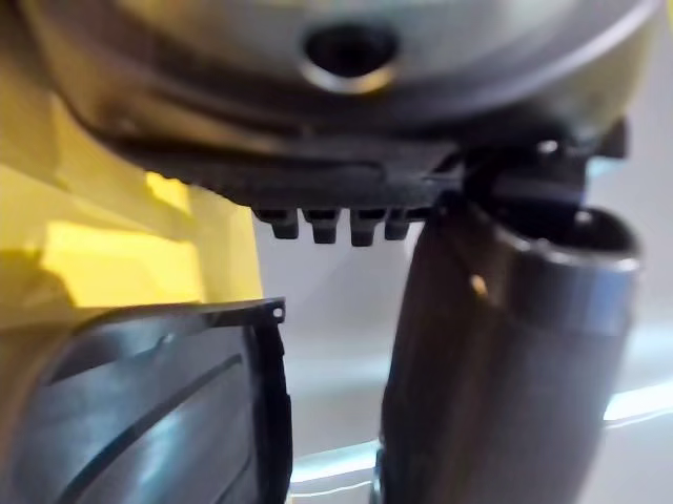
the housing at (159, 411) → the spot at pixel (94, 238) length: 0.07 metres
